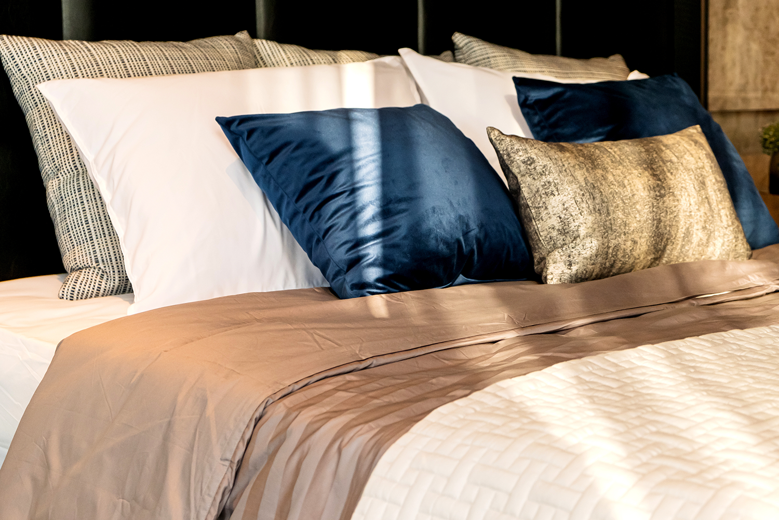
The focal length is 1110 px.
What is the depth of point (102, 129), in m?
1.910
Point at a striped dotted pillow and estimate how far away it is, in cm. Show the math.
Pixel: (537, 62)
Endpoints: (455, 50), (628, 73)
Span in pixels = √((628 - 455)² + (73 - 50)²) = 175 px
Real span ≈ 41.6 cm
Depth = focal length · real span / span in pixels = 1110 · 41.6 / 175 = 263.9 cm
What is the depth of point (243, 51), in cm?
227.1
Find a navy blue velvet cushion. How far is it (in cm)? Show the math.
Pixel: (385, 198)
Endpoints: (216, 118), (529, 257)
Span in pixels = √((529 - 216)² + (257 - 118)²) = 342 px
Real span ≈ 58.1 cm
Depth = focal length · real span / span in pixels = 1110 · 58.1 / 342 = 188.6 cm
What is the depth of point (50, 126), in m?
2.037
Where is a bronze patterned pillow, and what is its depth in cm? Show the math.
Pixel: (620, 204)
Endpoints: (510, 190), (735, 213)
Span in pixels = √((735 - 510)² + (213 - 190)²) = 226 px
Real span ≈ 40.0 cm
Depth = focal length · real span / span in pixels = 1110 · 40.0 / 226 = 196.5 cm
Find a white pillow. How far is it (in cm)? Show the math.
Pixel: (200, 171)
Endpoints: (110, 215), (409, 75)
Span in pixels = √((409 - 110)² + (215 - 75)²) = 330 px
Real span ≈ 57.1 cm
Depth = focal length · real span / span in pixels = 1110 · 57.1 / 330 = 192.1 cm
